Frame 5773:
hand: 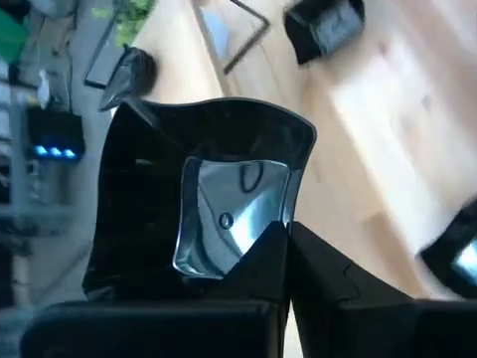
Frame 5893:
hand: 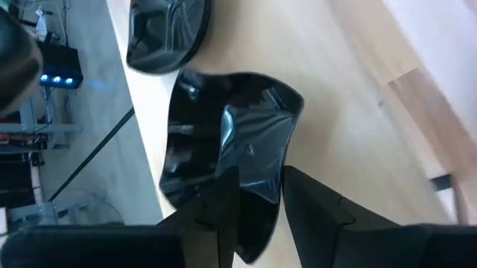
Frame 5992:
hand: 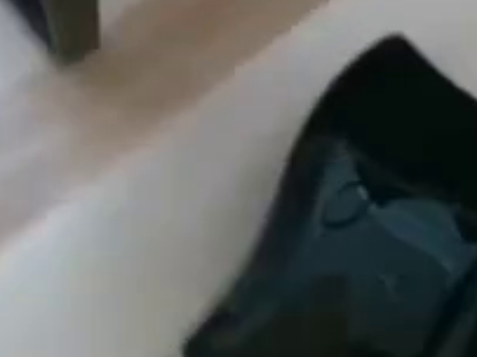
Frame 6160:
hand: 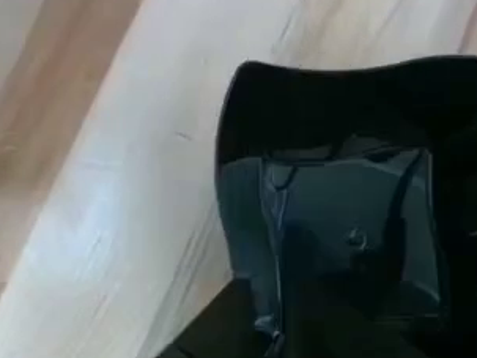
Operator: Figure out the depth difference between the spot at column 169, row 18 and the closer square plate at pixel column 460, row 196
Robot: 0.03 m behind.
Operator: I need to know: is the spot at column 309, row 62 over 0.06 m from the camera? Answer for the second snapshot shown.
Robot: Yes.
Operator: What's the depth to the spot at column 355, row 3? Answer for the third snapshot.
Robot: Looks like 0.20 m.
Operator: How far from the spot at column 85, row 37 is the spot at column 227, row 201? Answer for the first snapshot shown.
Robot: Roughly 3.85 m.
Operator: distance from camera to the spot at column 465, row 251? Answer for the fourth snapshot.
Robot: It's roughly 0.13 m from the lens.
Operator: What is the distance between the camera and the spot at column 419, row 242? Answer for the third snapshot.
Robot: Somewhere near 0.16 m.
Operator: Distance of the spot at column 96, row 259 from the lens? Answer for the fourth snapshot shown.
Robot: 0.15 m from the camera.
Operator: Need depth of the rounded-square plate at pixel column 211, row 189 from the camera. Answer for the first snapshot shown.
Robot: Approximately 0.13 m.
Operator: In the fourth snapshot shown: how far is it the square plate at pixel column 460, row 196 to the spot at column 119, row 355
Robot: Best guess: 0.10 m.
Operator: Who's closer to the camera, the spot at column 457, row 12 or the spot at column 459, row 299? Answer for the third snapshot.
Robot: It's the spot at column 459, row 299.
